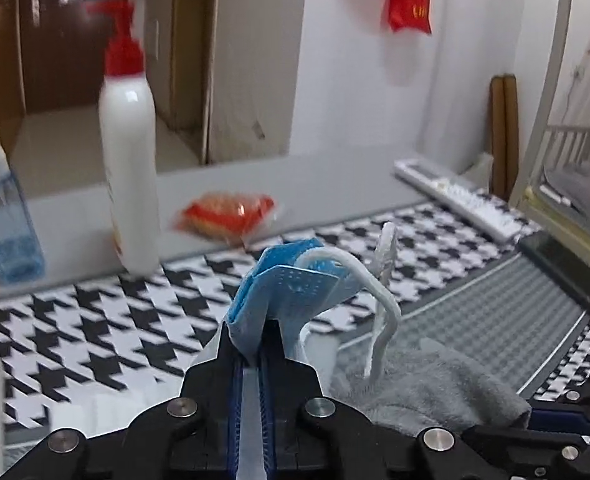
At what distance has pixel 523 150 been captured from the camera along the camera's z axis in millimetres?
2059

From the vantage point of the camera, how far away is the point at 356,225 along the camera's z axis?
0.38m

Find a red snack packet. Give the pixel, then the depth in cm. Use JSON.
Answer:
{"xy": [230, 214], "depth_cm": 32.9}

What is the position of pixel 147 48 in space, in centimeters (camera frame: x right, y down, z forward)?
(-129.3, -174.0, 296.8)

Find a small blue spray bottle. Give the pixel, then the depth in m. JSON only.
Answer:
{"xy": [6, 216], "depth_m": 0.220}

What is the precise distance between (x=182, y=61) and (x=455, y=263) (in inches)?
101.56

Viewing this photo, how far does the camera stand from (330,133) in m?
1.48

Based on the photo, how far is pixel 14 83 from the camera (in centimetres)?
229.5

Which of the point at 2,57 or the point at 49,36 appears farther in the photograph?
the point at 49,36

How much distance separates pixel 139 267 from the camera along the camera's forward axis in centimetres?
27.2

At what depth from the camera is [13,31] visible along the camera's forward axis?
7.125 ft

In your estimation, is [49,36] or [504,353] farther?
[49,36]

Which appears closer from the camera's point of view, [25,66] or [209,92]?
[209,92]

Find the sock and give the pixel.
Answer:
(438, 384)

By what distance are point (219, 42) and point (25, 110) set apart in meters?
2.33

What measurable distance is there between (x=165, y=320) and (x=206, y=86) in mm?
2147

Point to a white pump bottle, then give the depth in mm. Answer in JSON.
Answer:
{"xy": [128, 166], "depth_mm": 228}

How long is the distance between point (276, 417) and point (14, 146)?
2975mm

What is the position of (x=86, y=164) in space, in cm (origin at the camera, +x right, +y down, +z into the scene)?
(-126.8, -46.7, 207.6)

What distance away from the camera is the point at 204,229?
330 millimetres

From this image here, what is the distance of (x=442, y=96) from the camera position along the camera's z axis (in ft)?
5.65
